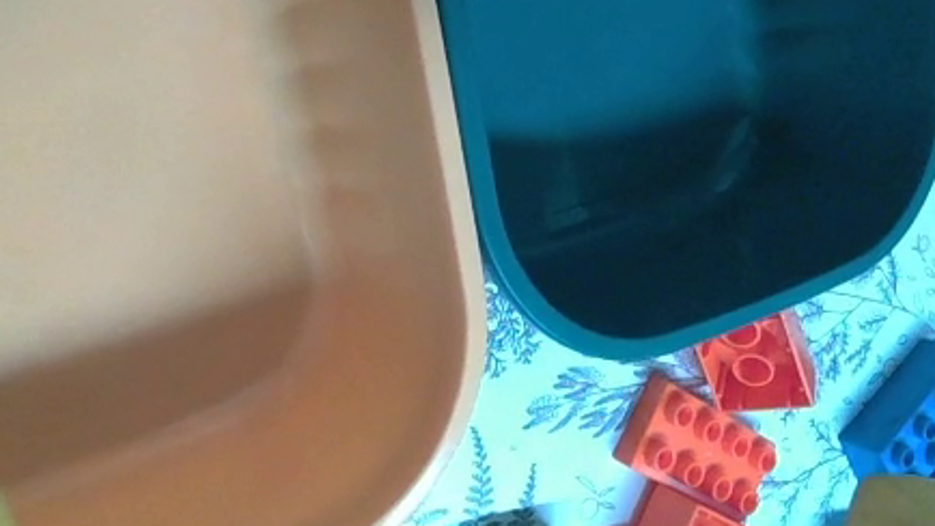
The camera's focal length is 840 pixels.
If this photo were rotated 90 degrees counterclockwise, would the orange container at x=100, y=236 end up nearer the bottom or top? bottom
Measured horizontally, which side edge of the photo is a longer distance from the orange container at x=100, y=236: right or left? right
